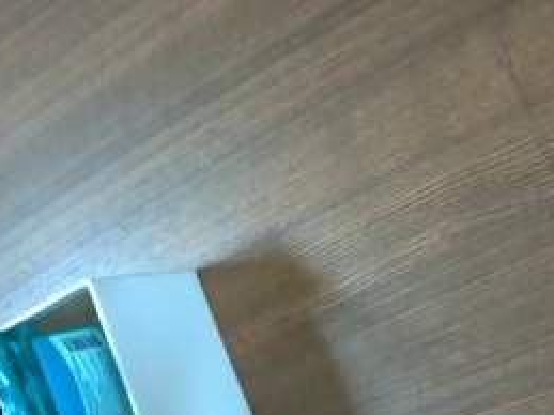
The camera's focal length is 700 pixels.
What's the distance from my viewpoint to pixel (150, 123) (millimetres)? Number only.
476
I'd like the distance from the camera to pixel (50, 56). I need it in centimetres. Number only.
51.6
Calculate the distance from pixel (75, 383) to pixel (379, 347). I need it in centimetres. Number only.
16.3
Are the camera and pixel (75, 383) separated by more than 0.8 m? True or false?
False.
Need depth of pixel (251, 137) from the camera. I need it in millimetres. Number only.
442
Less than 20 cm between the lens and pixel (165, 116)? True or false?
False.
